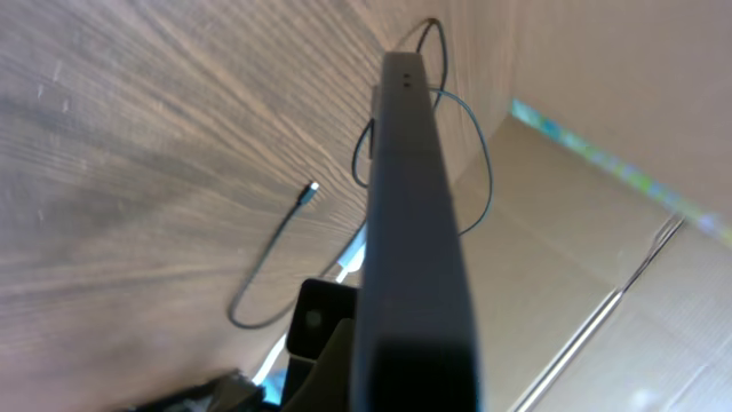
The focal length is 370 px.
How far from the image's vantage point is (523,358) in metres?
0.84

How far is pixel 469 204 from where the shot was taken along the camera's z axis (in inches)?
37.31

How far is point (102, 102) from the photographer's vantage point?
0.660 feet

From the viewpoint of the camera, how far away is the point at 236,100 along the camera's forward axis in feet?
0.88

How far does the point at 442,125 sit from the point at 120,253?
1.649 feet

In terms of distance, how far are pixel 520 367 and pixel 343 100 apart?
763mm

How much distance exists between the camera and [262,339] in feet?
1.97

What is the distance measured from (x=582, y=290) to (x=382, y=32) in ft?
2.50

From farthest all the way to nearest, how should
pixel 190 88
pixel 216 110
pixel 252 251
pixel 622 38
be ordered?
pixel 622 38
pixel 252 251
pixel 216 110
pixel 190 88

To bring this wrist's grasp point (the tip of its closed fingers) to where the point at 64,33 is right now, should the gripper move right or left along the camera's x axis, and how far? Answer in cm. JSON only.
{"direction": "left", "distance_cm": 14.0}

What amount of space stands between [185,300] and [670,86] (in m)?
0.70

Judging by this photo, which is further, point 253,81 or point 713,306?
point 713,306

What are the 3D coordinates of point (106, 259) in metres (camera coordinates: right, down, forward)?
(-0.189, 0.038, 0.267)

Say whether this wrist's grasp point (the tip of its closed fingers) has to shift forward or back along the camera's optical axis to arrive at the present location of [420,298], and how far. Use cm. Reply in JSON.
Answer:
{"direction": "back", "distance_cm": 4.6}

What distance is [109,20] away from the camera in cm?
18.1

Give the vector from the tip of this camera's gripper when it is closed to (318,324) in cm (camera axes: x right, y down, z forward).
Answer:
(-2.5, 2.9, 10.1)

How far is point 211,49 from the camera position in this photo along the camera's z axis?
230mm

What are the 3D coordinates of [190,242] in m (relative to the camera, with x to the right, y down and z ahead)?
(-0.155, 0.031, 0.326)

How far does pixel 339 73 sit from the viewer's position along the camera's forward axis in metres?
0.34

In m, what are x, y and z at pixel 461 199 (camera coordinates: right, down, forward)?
(0.242, -0.018, 0.957)

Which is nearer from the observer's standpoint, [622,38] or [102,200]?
[102,200]

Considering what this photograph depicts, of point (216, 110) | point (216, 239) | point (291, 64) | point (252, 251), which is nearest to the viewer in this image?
point (216, 110)

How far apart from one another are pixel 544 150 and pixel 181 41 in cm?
89.7

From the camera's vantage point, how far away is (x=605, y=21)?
0.51 meters

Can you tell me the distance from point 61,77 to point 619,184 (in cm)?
99.9

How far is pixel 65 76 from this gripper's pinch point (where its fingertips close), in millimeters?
197

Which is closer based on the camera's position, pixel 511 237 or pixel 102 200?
pixel 102 200
